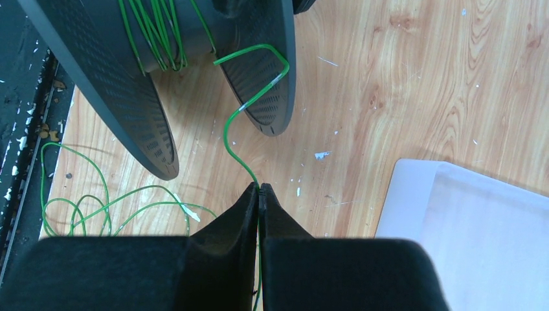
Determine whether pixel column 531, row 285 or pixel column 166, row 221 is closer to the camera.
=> pixel column 166, row 221
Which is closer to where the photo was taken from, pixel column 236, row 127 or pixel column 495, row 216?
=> pixel column 236, row 127
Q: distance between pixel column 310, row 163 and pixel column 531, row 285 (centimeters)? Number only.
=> 32.8
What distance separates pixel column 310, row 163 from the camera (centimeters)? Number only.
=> 27.7
